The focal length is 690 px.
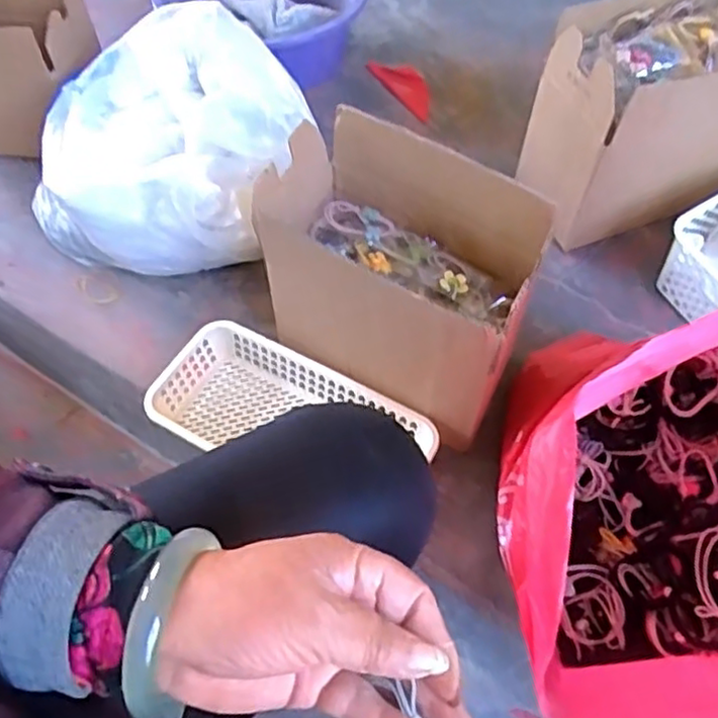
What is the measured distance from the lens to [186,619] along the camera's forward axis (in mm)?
262

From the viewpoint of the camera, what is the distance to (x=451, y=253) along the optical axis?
664 mm

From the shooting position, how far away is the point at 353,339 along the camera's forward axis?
655 millimetres

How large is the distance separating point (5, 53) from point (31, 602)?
76.8 centimetres

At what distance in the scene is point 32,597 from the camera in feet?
0.865

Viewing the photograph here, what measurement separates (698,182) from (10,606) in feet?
2.666

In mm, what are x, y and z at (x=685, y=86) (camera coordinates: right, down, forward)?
(305, -255, 650)

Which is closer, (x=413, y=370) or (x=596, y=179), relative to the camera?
(x=413, y=370)

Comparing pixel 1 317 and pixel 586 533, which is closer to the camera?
pixel 586 533

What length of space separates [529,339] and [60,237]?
1.819 ft

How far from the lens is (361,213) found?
68.7cm

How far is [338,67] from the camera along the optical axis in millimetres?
981

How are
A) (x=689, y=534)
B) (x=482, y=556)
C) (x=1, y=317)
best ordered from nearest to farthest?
(x=689, y=534) → (x=482, y=556) → (x=1, y=317)

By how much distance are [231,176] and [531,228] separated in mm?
327

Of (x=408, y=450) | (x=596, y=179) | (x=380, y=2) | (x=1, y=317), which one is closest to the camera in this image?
(x=408, y=450)

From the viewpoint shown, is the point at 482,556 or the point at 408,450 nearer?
the point at 408,450

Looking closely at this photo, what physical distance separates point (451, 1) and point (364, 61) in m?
0.203

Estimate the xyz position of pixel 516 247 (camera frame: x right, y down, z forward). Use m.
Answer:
(0.137, -0.098, 0.606)

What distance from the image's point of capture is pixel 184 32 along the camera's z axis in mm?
766

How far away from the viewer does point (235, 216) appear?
2.263 ft

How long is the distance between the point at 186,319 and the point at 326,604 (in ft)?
1.778

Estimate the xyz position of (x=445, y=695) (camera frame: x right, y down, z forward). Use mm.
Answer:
(35, 138, 285)

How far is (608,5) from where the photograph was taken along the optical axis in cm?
71.0
